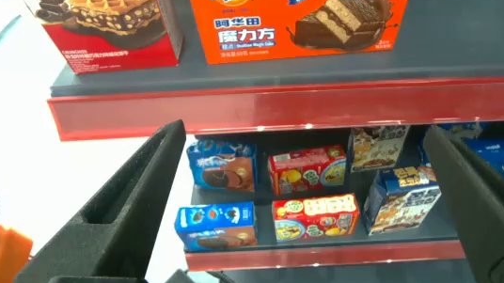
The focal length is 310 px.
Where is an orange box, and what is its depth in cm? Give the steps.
Position in the image: (299, 16)
Opposite edges: (196, 21), (401, 21)
Apparent size = 401 − 196 = 205 px
Actual size ≈ 16.9 cm
Distance = focal length × actual size / apparent size = 310 × 16.9 / 205 = 25.6 cm
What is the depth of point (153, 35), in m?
0.253
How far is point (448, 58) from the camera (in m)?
0.265
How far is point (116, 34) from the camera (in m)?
0.249
